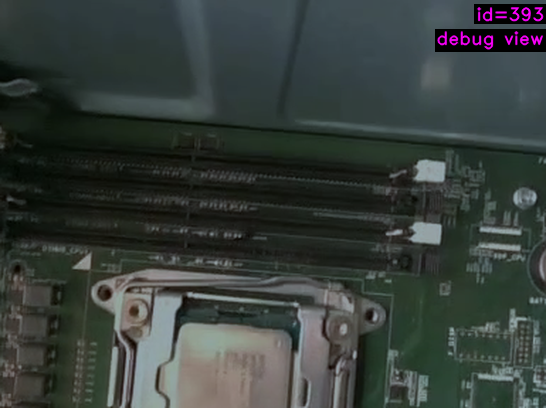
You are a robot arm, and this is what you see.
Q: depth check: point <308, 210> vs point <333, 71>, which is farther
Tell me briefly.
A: Probably point <308, 210>.
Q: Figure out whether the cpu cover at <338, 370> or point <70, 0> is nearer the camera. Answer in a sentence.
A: Pretty sure it's point <70, 0>.
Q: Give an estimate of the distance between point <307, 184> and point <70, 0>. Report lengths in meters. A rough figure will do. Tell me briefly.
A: About 0.10 metres apart.
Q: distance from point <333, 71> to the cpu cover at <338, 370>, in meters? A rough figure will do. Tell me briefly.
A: approx 0.10 metres
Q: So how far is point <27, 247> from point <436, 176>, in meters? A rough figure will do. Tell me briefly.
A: Just about 0.14 metres.
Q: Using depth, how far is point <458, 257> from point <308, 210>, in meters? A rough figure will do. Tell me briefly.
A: Looks like 0.06 metres.
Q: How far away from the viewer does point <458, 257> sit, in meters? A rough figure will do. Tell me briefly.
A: 0.20 metres or so.
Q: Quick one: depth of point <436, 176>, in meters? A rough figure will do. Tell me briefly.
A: 0.19 metres from the camera.
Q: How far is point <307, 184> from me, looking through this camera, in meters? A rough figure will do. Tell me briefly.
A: Estimated at 0.20 metres.
